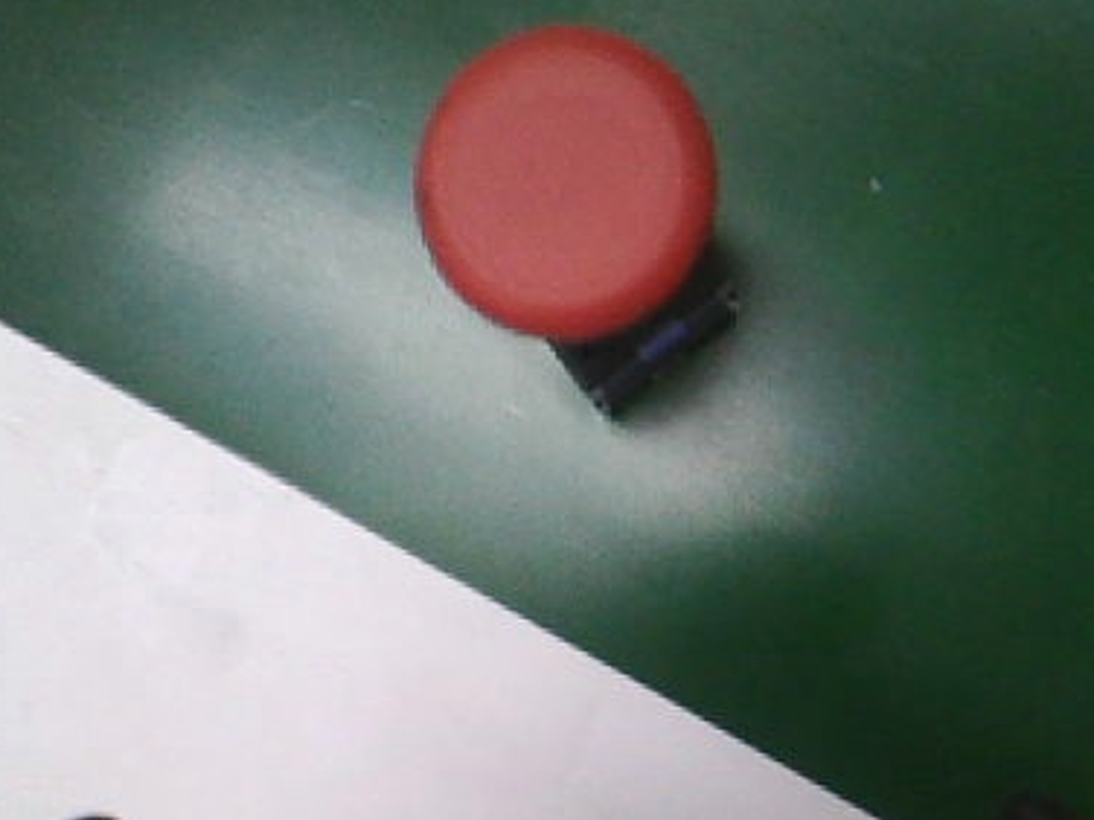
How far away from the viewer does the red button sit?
17.1 cm.
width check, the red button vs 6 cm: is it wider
No.
